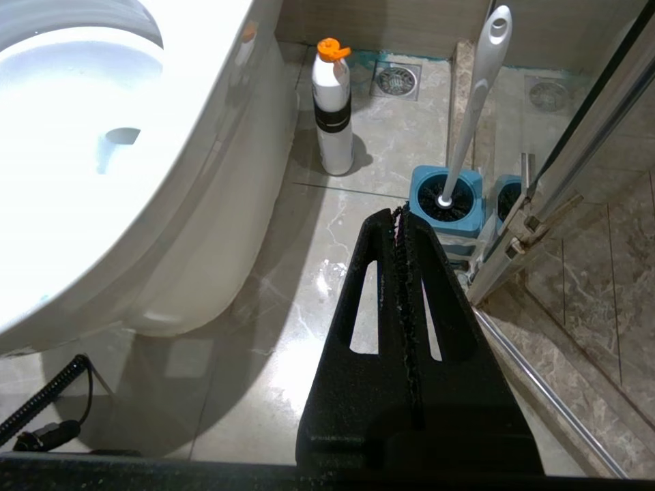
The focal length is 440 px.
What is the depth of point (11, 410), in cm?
64.8
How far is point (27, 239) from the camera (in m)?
0.51
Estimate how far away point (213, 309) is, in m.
0.68
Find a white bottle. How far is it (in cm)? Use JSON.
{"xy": [332, 104], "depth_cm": 65.0}
